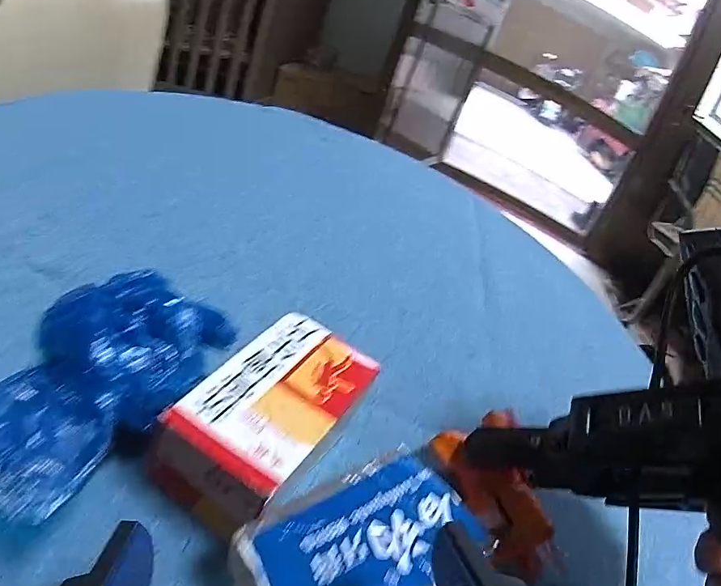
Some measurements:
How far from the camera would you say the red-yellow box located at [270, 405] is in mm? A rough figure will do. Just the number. 176
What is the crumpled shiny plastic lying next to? It is lying on the table next to the red, white and yellow box.
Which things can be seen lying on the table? Crumpled blue plastic, a red-white-yellow box, a blue and white box, a crumpled orange item
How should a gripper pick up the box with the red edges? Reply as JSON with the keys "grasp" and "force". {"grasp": "close the fingers on two opposite sides of the box", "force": "gentle, so the box is not crushed"}
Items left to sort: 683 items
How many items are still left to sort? There are 683 items left to sort.
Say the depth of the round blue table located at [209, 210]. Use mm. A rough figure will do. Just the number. 366
